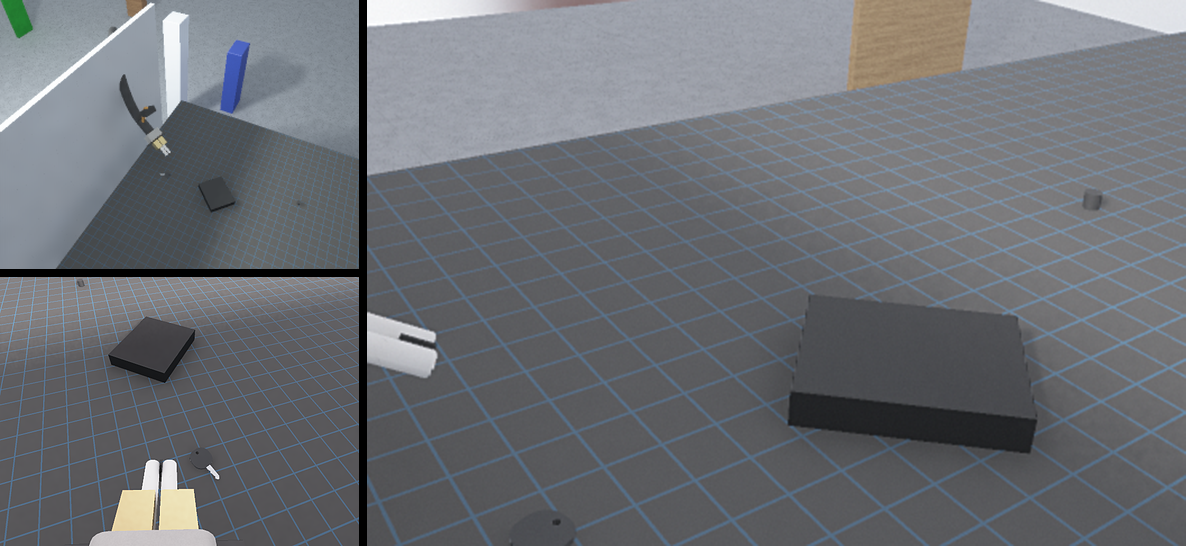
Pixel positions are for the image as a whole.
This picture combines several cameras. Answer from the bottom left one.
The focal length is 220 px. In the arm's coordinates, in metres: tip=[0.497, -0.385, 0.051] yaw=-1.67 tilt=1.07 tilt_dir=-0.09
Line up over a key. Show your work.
Key: at (203, 461)
Where the gripper would land if lowered vertically: (164, 489)
Offset right in the picture: about 0.047 m
Offset up in the picture: about 0.033 m
Picture right, in the arm's axes = (cos(yaw), sin(yaw)) = (cos(-1.67), sin(-1.67)) = (-0.099, -0.995)
Picture up, in the arm's axes = (-sin(yaw), cos(yaw)) = (0.995, -0.099)
Move = offset right * picture right + offset up * picture up = 0.047 * (-0.099, -0.995) + 0.033 * (0.995, -0.099) = (0.028, -0.050) m
Goal = tip + move = (0.497, -0.385) + (0.028, -0.050) = (0.525, -0.435) m
Distance to move = sqrt(0.028^2 + (-0.050)^2) = 0.057 m
Already lined up (within 0.02 m)? 0.057 >= 0.02, so no
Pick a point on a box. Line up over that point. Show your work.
Box: at (153, 348)
Where the gripper would land if lowered vertically: (164, 489)
Offset right in the picture: about -0.020 m
Offset up in the picture: about 0.224 m
Picture right, in the arm's axes = (cos(yaw), sin(yaw)) = (cos(-1.67), sin(-1.67)) = (-0.099, -0.995)
Picture up, in the arm's axes = (-sin(yaw), cos(yaw)) = (0.995, -0.099)
Move = offset right * picture right + offset up * picture up = -0.020 * (-0.099, -0.995) + 0.224 * (0.995, -0.099) = (0.225, -0.002) m
Goal = tip + move = (0.497, -0.385) + (0.225, -0.002) = (0.722, -0.387) m
Distance to move = sqrt(0.225^2 + (-0.002)^2) = 0.225 m
Already lined up (within 0.02 m)? 0.225 >= 0.02, so no
